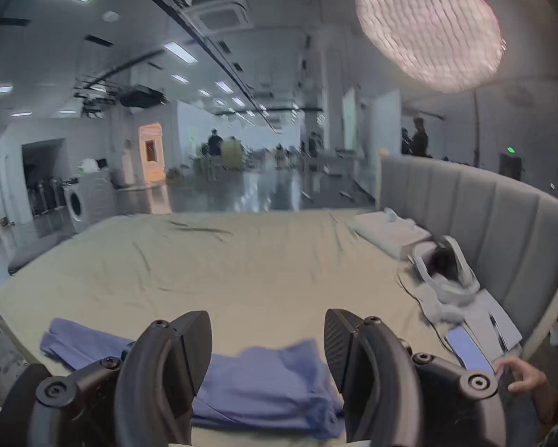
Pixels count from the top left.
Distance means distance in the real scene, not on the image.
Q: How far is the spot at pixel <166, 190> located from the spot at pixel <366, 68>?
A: 7.0 m.
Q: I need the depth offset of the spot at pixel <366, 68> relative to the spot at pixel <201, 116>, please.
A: -1.7 m.
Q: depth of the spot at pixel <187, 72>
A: 5.4 m.
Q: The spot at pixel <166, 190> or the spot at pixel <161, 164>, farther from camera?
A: The spot at pixel <161, 164>.
